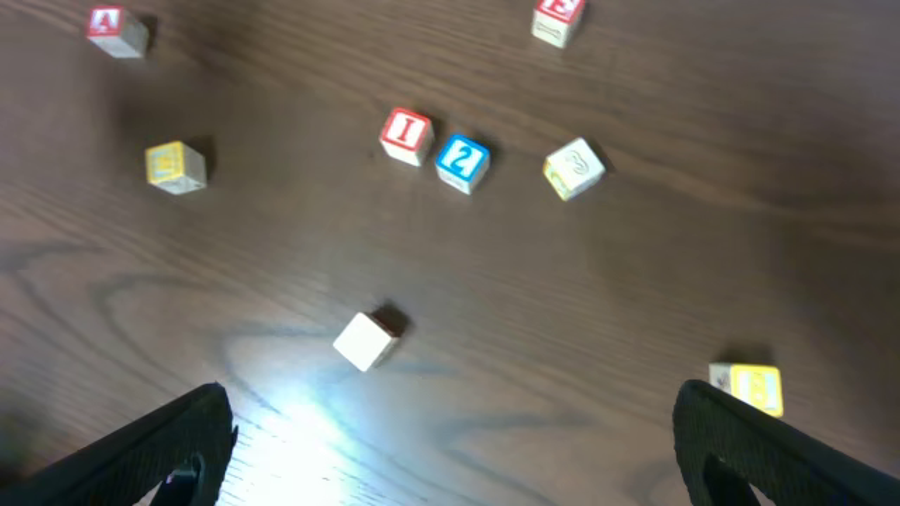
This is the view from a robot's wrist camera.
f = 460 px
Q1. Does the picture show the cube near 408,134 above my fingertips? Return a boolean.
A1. true

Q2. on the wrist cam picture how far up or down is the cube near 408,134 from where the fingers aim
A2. up by 8 millimetres

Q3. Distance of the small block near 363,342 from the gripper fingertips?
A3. about 232 millimetres

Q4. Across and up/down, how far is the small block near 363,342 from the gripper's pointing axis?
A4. left by 58 millimetres; down by 118 millimetres

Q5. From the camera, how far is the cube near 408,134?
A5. about 345 millimetres

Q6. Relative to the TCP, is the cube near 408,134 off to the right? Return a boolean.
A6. false

